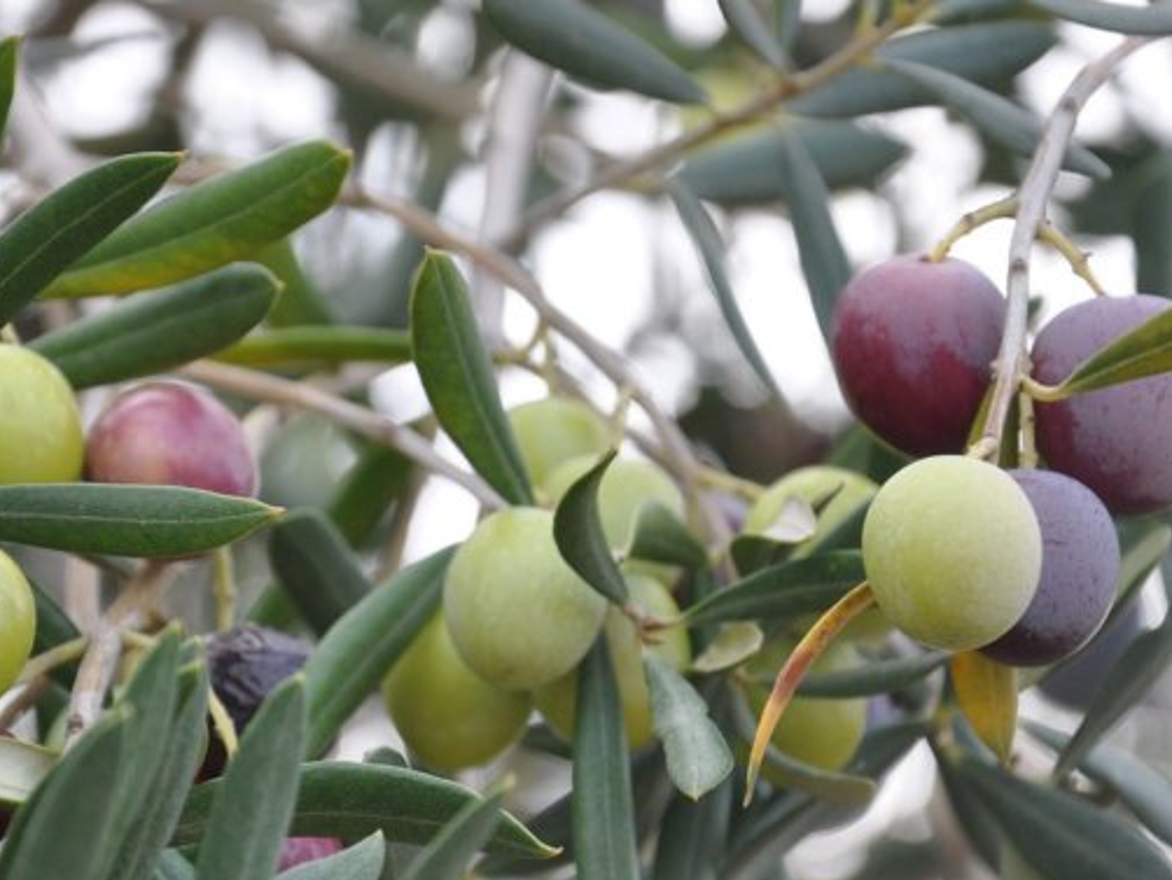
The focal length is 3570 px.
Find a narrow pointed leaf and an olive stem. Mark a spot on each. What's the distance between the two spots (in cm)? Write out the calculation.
Narrow pointed leaf: pixel (94, 517), depth ≈ 33.7 cm
Olive stem: pixel (1030, 234), depth ≈ 35.1 cm
Gap across the image ≈ 9.5 cm
Depth gap = 35.1 - 33.7 = 1.4 cm
Distance = √(gap across the image² + depth gap²) = √(9.5² + 1.4²) = 9.6 cm
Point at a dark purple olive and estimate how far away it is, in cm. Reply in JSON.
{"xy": [246, 678], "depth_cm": 39.2}
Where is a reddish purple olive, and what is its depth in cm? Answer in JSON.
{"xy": [918, 351], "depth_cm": 35.9}
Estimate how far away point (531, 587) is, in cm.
37.2
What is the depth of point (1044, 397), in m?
0.342
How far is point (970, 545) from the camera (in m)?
0.316
